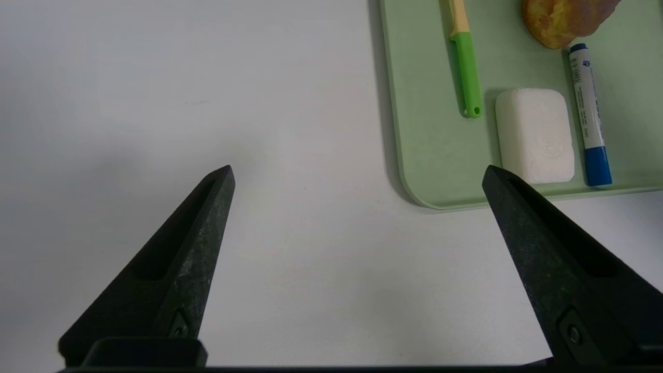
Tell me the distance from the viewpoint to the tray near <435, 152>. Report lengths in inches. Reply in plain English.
The tray near <435, 152> appears at a camera distance of 11.3 in.

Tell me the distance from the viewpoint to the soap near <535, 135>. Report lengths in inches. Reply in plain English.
The soap near <535, 135> appears at a camera distance of 11.3 in.

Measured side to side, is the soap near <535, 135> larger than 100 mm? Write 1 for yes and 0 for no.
0

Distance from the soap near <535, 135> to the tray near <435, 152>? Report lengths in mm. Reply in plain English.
From the tray near <435, 152> to the soap near <535, 135> it is 88 mm.

